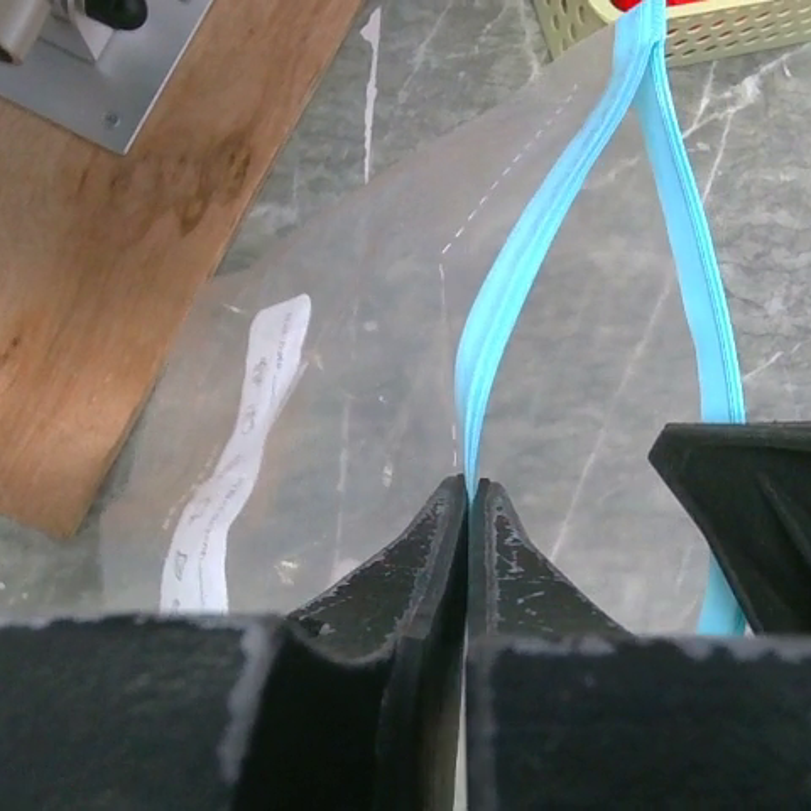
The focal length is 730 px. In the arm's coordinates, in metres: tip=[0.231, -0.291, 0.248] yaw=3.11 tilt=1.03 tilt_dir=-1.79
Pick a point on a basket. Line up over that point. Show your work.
Basket: at (708, 41)
Where the gripper would land: (353, 491)
Gap right in the picture ≈ 0.181 m
Gap up in the picture ≈ 0.254 m
Picture right, in the arm's axes = (cos(yaw), sin(yaw)) = (cos(3.11), sin(3.11)) = (-1.000, 0.032)
Picture up, in the arm's axes = (-sin(yaw), cos(yaw)) = (-0.032, -1.000)
Move = gap right * picture right + gap up * picture up = 0.181 * (-1.000, 0.032) + 0.254 * (-0.032, -1.000) = (-0.189, -0.248) m
New position = tip + move = (0.231, -0.291) + (-0.189, -0.248) = (0.042, -0.539) m
Distance to move = sqrt((-0.189)^2 + (-0.248)^2) = 0.312 m
Already lined up (within 0.02 m)? 0.312 >= 0.02, so no
